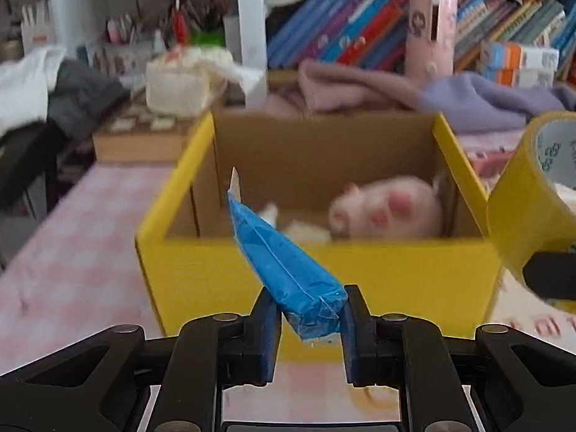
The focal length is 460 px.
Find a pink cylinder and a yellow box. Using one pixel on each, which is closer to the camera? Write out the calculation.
Pink cylinder: at (431, 36), depth ≈ 71.1 cm
Yellow box: at (297, 164), depth ≈ 47.9 cm
Depths: 47.9 < 71.1
Closer to the camera: yellow box
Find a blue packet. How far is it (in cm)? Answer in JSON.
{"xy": [311, 299], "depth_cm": 12.6}
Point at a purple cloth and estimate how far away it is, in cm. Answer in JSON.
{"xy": [472, 103], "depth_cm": 67.7}
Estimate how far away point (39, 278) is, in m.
0.404
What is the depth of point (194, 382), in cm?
7.2
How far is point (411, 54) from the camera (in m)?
0.757
